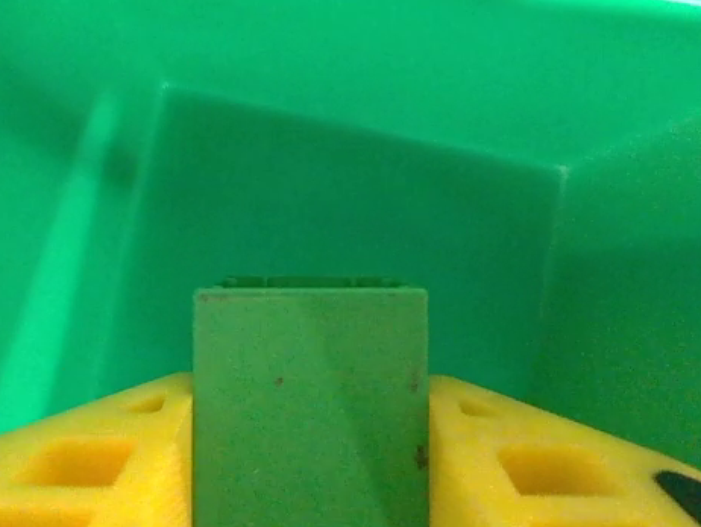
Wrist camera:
Query: Let me know the depth of the green lego seen at 308,453. (Unit: centimeters) Number only.
Result: 8.1
Query: distance from camera to pixel 660,37? (Unit: centimeters) Number only.
Result: 8.0
Query: Work out how far pixel 360,23 is from the camera's viewpoint. (Unit: centimeters) Number only.
Result: 9.0
Query: Quick one: depth of pixel 583,34? (Unit: centimeters) Number only.
Result: 8.3
Query: Pixel 154,421: less than 10cm from camera?
Result: yep
Query: Compute the depth of pixel 205,306 in camera coordinates. (Unit: centimeters) Number only.
Result: 8.0
Query: the depth at pixel 243,85? (Unit: centimeters) Number only.
Result: 12.8
